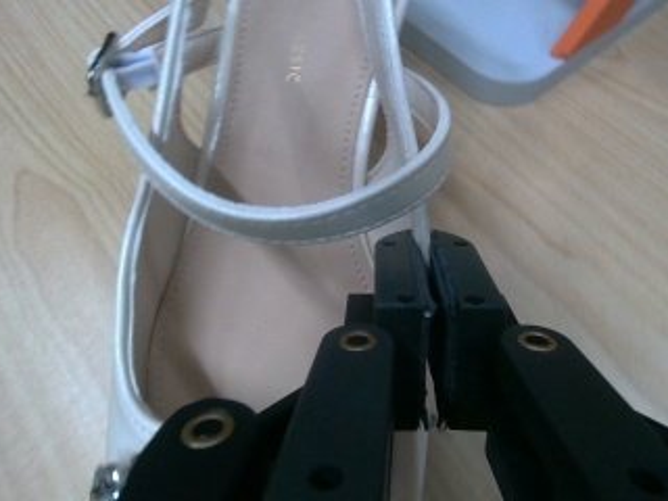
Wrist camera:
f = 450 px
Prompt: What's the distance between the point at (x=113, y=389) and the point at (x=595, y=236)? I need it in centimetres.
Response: 16 cm

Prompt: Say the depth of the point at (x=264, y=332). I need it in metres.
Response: 0.13 m

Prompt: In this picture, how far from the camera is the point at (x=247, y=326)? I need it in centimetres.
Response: 13 cm

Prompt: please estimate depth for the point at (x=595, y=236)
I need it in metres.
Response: 0.15 m

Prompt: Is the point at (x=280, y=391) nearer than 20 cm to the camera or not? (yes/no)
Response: yes

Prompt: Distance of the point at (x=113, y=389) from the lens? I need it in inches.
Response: 5 in

